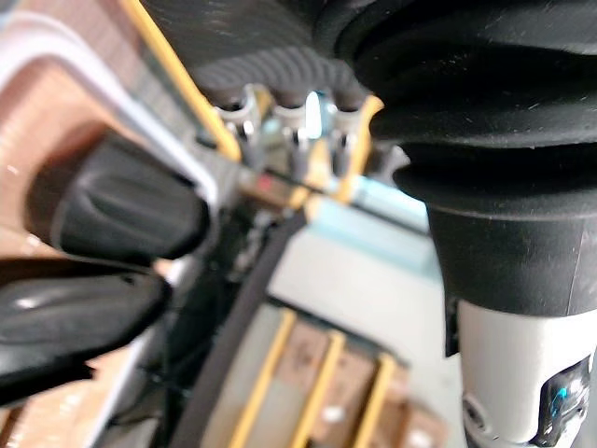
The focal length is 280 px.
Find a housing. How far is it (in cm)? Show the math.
Location: (111, 210)
Opposite edges: (105, 259), (164, 166)
Span in the image = √((164 − 105)² + (259 − 166)²) = 110 px
Physical span ≈ 13.1 cm
Depth = focal length × physical span ÷ span in the image = 280 × 13.1 ÷ 110 = 33.3 cm
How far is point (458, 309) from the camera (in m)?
0.13
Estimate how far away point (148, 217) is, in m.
0.37
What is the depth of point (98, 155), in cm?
26.6
